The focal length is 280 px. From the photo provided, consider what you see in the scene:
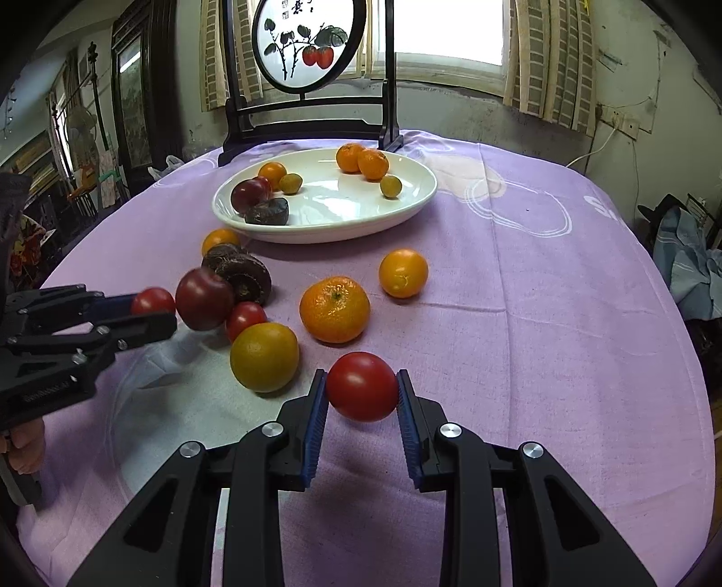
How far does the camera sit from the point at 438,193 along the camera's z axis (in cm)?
31.5

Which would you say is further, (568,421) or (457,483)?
(568,421)

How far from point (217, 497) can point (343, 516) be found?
0.07 metres

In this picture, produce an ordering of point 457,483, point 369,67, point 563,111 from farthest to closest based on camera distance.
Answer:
point 369,67
point 563,111
point 457,483

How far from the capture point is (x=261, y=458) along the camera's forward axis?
0.06 m

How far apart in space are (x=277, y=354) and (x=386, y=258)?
0.10 metres

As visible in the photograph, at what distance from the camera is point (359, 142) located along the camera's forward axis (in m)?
0.47

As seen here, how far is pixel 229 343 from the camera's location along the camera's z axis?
0.571 ft

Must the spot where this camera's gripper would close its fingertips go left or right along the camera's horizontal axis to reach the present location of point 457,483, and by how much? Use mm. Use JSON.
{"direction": "right", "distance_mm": 22}

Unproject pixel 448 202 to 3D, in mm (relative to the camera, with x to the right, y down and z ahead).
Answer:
(101, -124, 300)

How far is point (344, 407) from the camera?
107 millimetres

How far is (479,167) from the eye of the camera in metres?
0.37

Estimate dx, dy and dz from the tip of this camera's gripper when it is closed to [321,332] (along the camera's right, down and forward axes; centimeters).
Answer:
(-2.6, -2.2, 3.3)

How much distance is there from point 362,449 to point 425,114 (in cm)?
111.2

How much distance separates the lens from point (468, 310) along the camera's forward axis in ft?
0.62

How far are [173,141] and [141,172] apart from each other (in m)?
0.31

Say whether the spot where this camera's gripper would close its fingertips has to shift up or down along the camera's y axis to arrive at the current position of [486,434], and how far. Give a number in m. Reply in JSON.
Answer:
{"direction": "down", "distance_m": 0.032}

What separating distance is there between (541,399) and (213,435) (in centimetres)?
19.4

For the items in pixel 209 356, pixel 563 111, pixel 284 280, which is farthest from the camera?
pixel 563 111

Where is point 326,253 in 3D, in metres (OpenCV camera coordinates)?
(-0.032, -0.047, 0.239)

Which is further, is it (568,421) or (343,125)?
(343,125)

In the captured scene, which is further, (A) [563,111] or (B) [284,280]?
(A) [563,111]

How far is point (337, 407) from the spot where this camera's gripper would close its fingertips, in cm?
2.3

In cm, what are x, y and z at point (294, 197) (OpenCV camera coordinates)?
(-8.2, -13.3, 31.1)

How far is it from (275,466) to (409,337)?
127 millimetres

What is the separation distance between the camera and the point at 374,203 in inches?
11.49

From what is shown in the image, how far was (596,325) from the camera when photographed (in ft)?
0.55
